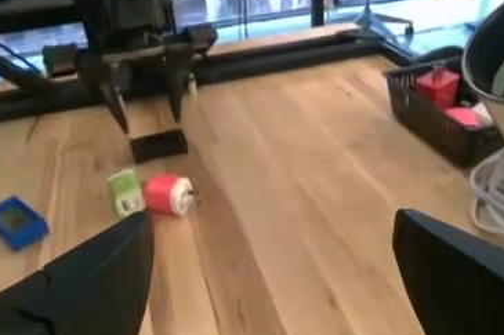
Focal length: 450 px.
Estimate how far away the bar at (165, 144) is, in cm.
49.2
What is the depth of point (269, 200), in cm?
42.2
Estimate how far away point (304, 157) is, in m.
0.481
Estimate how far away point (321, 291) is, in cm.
32.6
